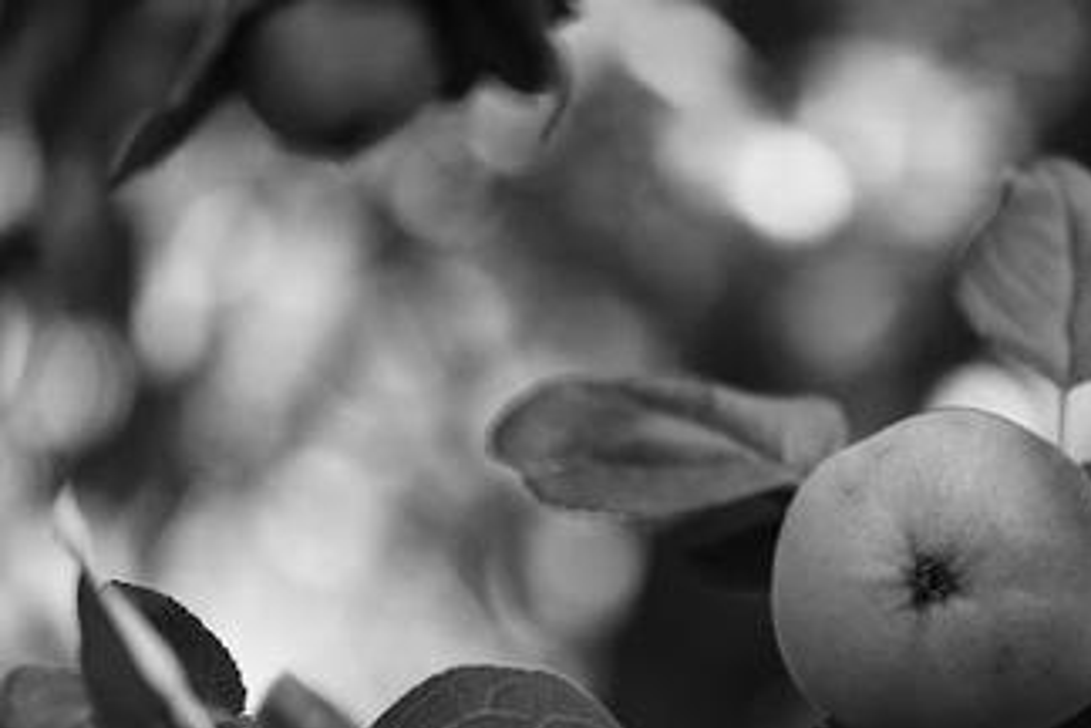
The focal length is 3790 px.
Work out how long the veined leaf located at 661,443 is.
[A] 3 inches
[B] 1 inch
A
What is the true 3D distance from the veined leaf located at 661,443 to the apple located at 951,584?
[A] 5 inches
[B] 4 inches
B
